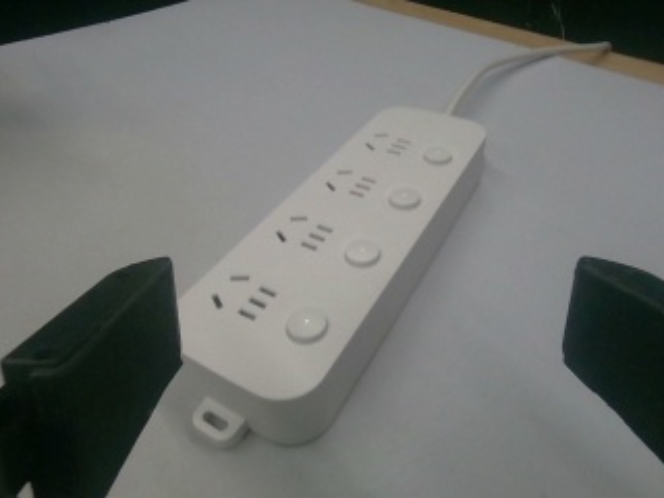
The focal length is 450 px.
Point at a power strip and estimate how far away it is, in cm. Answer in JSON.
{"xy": [291, 310], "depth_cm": 16.6}
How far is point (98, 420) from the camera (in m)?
0.064
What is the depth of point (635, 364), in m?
0.076
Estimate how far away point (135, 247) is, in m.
0.241
